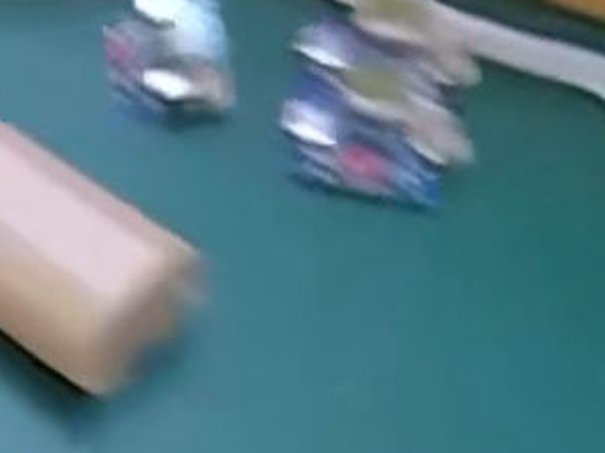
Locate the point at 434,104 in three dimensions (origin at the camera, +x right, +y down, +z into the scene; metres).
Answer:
(0.026, -0.025, 0.307)

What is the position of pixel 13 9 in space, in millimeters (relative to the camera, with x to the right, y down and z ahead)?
(-62, -47, 321)

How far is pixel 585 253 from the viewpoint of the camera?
0.302 metres

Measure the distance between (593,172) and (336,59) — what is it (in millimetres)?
57

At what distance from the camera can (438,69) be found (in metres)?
0.314

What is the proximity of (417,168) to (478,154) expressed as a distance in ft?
0.042

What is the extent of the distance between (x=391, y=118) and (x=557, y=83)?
41 millimetres

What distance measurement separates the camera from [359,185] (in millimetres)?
300

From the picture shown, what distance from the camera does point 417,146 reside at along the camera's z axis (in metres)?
0.301

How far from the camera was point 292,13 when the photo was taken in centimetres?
32.6

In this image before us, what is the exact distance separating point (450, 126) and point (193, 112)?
52mm

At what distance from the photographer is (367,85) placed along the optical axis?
0.309m

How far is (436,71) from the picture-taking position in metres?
0.313

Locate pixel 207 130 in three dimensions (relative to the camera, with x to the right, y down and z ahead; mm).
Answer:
(-19, -20, 306)

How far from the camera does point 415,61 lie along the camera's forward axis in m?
0.313

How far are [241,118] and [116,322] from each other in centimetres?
6.8

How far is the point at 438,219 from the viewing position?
30.1 centimetres

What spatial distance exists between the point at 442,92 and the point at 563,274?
44 mm
